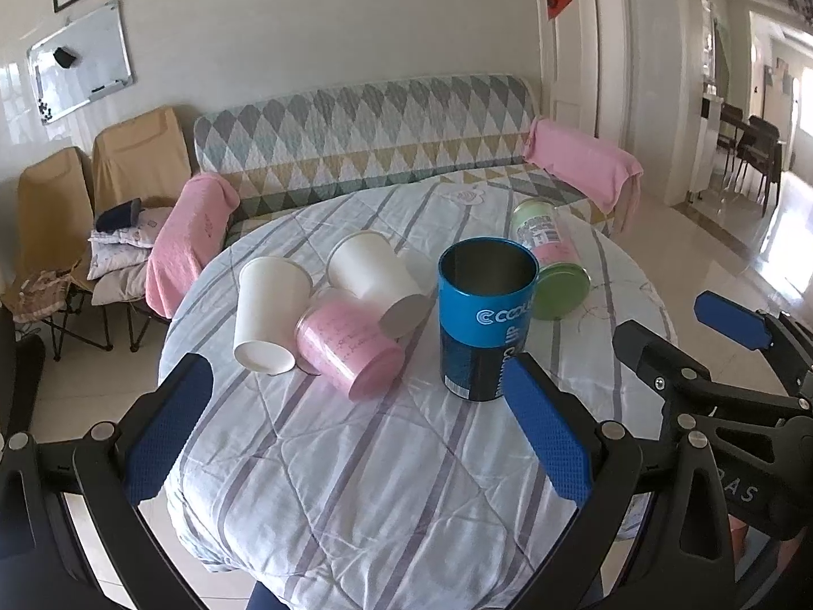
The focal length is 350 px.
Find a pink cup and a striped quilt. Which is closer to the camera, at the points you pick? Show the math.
Pink cup: pixel (348, 349), depth ≈ 23.7 cm
Striped quilt: pixel (363, 478), depth ≈ 19.8 cm
Depths: 19.8 < 23.7
Answer: striped quilt
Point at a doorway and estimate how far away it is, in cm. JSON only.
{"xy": [568, 27], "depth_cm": 187.2}
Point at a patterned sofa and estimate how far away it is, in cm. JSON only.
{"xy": [363, 146], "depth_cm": 137.4}
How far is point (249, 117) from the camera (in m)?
1.305
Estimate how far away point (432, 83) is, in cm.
140.9
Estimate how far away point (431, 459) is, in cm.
20.3
